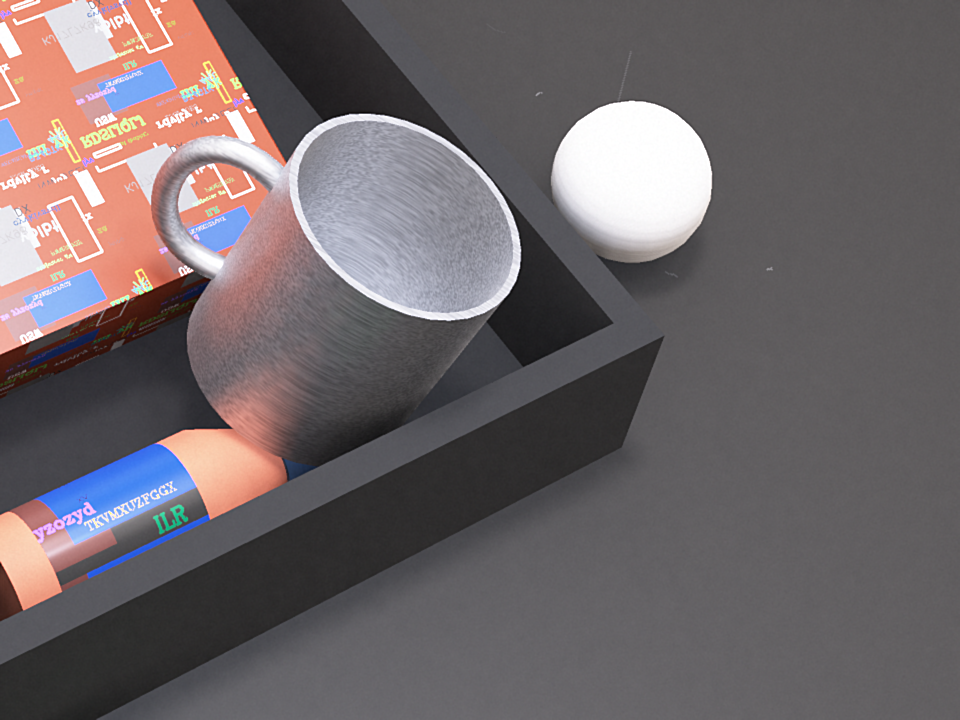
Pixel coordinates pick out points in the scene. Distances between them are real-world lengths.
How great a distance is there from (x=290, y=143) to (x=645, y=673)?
0.280 metres

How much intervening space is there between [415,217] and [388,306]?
92 mm

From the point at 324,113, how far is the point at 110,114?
13.8 centimetres

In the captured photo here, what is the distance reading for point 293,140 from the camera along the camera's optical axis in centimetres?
100.4

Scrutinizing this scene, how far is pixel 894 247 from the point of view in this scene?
1.029m

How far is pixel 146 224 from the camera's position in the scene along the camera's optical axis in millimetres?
882

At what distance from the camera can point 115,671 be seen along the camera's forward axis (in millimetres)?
812

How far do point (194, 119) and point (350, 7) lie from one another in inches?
3.62

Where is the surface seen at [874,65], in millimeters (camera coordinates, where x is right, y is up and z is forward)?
(183, 137, 1095)

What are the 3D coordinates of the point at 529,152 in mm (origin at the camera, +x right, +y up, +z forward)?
(22, 90, 1026)

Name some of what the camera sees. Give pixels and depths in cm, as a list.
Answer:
- bottle (129, 510): 82.8 cm

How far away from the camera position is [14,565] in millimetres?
808

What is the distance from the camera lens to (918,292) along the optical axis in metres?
1.016

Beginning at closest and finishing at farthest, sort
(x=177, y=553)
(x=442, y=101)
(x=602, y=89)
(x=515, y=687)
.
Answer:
(x=177, y=553) < (x=515, y=687) < (x=442, y=101) < (x=602, y=89)

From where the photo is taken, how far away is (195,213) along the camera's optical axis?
890mm

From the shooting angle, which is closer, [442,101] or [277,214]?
[277,214]

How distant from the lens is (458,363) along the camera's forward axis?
948 millimetres

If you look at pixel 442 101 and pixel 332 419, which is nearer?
pixel 332 419
